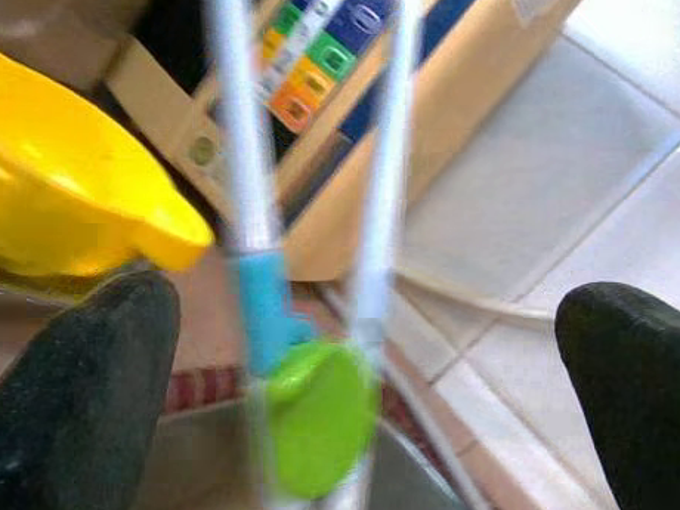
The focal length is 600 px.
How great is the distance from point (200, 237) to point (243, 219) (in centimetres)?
17.4

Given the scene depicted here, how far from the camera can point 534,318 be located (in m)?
0.457

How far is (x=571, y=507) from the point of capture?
1.437 ft

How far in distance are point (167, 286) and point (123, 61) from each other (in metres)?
0.388

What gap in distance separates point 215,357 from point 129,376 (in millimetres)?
230

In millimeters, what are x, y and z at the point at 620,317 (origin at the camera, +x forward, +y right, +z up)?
(86, 40, -9)

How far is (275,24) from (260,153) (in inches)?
12.35

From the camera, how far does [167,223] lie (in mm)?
255

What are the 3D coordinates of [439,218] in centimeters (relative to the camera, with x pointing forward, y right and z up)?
(49.9, 8.2, 3.1)

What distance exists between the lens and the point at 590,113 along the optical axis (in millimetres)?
463

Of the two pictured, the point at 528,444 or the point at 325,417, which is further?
the point at 528,444

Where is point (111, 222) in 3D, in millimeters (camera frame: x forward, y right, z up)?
(220, -87, 12)

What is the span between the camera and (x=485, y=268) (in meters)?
0.481

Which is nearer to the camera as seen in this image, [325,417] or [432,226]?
[325,417]

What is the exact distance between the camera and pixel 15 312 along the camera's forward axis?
21.0 cm

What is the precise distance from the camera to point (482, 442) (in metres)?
0.467

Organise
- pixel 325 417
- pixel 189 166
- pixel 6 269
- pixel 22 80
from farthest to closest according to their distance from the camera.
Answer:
pixel 189 166 → pixel 22 80 → pixel 6 269 → pixel 325 417

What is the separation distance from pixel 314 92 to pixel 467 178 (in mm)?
180

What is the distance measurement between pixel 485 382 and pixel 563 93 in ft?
0.765

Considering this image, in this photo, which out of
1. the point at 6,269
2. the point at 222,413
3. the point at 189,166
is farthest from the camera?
the point at 189,166

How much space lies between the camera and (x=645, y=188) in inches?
17.46

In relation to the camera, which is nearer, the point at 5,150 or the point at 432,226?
the point at 5,150

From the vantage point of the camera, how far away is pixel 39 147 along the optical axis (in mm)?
275
